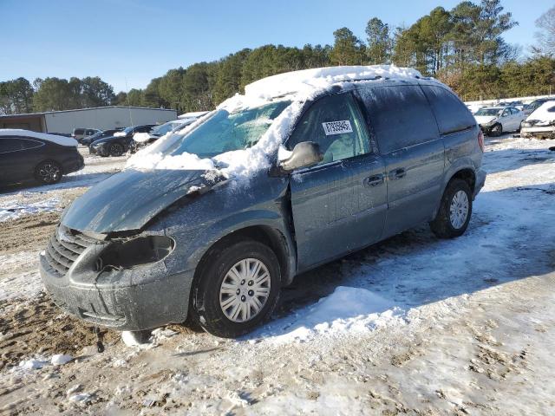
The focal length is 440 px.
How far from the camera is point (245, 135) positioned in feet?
12.9

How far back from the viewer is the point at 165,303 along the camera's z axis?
294 centimetres

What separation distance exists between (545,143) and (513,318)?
44.7 feet

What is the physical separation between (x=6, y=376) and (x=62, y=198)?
27.2 ft

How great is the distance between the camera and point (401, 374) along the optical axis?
2.74 meters

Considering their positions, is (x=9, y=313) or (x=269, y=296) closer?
(x=269, y=296)

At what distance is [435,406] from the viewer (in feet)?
7.96

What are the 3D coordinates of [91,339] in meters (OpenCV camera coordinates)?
(-1.46, 1.03, 3.46)

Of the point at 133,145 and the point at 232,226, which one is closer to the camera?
the point at 232,226

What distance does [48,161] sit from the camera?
1300 centimetres

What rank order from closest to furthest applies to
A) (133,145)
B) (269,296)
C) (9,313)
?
1. (269,296)
2. (9,313)
3. (133,145)

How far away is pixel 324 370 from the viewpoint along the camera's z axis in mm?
2818

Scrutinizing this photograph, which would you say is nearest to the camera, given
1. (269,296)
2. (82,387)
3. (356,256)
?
(82,387)

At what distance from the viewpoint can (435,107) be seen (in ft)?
16.3

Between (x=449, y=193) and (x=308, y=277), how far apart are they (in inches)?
78.1

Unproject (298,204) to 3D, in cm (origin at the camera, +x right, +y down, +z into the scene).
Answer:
(17, -2, 351)

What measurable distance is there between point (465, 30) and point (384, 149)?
60.9 metres

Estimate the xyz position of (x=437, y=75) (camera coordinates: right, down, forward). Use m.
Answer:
(18.51, -15.30, 51.19)

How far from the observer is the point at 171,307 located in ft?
9.74

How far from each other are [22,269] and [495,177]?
346 inches

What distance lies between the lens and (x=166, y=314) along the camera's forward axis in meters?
2.97

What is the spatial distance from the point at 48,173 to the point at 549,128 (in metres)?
16.5

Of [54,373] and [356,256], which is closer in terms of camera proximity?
[54,373]
